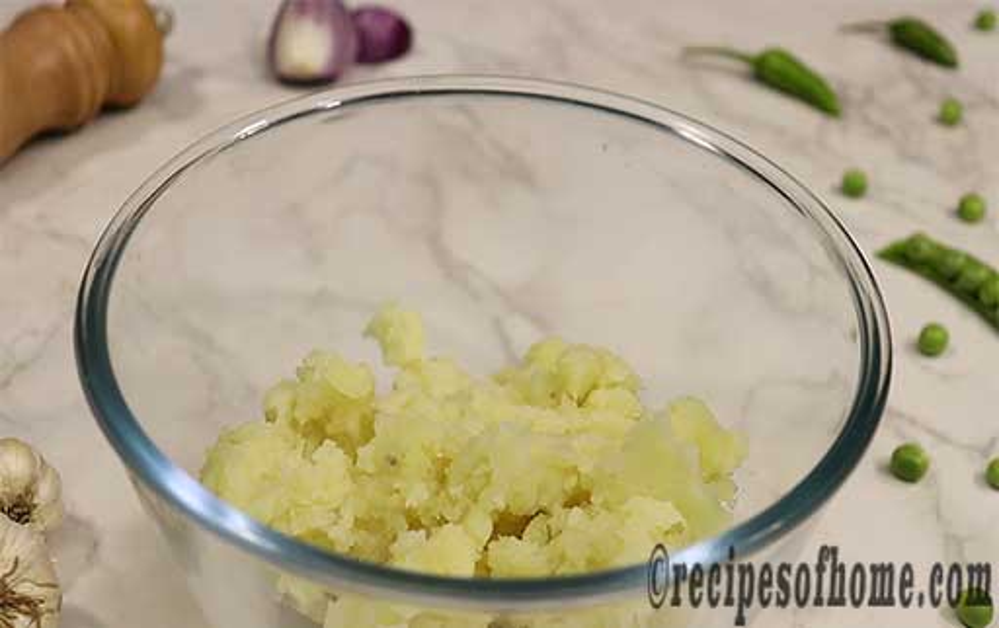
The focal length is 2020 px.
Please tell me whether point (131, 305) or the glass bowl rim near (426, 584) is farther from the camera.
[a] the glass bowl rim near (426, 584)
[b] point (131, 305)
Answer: [b]
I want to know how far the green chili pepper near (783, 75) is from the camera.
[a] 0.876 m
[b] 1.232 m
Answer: [a]
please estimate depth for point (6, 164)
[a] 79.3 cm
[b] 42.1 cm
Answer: [a]
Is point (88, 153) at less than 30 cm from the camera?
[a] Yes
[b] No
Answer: [b]
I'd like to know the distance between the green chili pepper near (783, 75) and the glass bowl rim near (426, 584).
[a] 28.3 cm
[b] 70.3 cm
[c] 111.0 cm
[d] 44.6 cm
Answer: [d]
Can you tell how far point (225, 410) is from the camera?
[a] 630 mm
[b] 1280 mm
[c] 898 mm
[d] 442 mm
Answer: [a]
